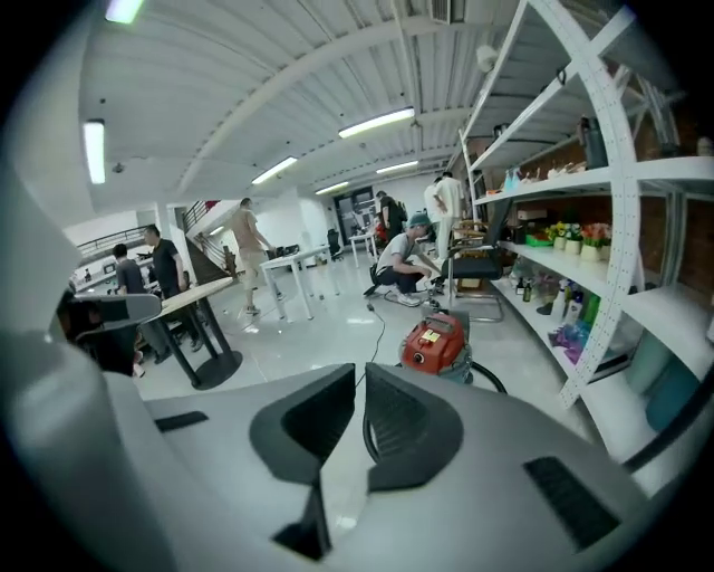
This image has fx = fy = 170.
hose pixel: x=491, y=379
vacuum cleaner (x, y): x=437, y=343
